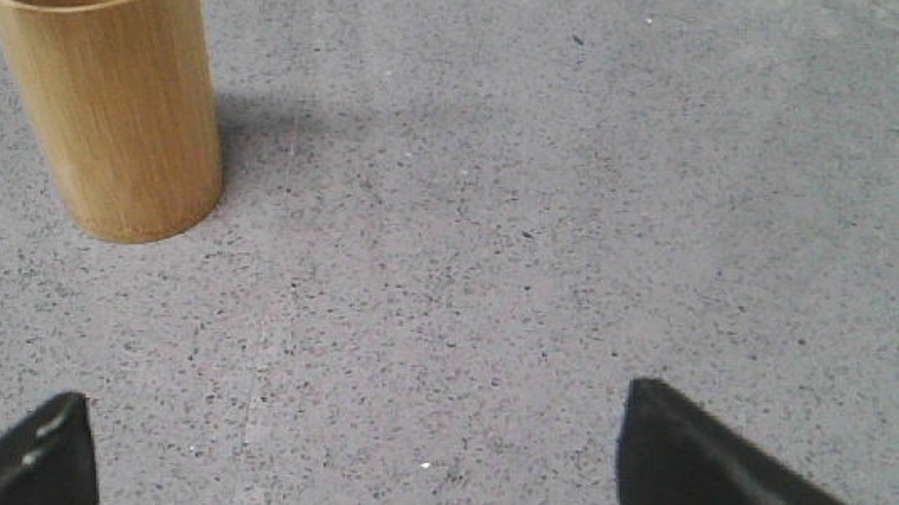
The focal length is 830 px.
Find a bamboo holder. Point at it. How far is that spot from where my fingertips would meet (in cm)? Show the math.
Where the fingertips would meet: at (376, 448), depth ≈ 11.7 cm
Bamboo holder: at (103, 47), depth ≈ 31.2 cm
Forward = object depth - fingertip depth = 31.2 - 11.7 = 19.5 cm
Right of the fingertips ≈ -9.7 cm
Down from the fingertips ≈ -9.7 cm
Total distance = √(forward² + right² + down²) = √(19.5² + (-9.7)² + (-9.7)²) = 23.8 cm
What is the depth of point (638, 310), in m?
0.37
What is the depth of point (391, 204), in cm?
41.7
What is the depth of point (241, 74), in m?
0.49
